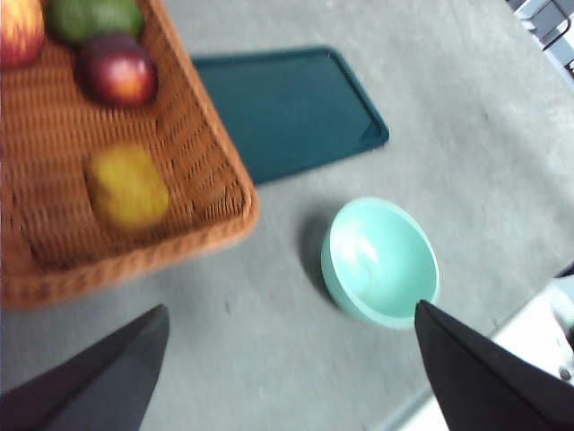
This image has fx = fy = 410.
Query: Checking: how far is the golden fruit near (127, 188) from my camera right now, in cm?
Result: 30.2
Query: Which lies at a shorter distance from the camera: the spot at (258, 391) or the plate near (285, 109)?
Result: spot at (258, 391)
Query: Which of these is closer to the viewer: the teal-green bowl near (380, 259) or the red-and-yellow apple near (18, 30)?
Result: red-and-yellow apple
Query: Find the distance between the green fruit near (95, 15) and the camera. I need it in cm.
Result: 35.4
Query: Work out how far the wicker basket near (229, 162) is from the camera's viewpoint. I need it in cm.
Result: 34.3
